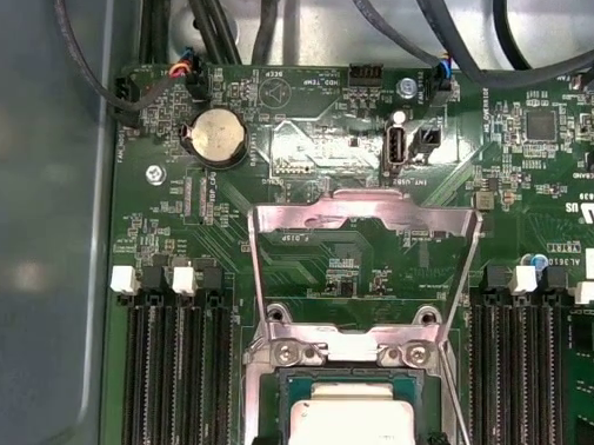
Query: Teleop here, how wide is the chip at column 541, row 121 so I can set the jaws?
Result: 0.4 inches
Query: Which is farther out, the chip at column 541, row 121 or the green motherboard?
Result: the chip
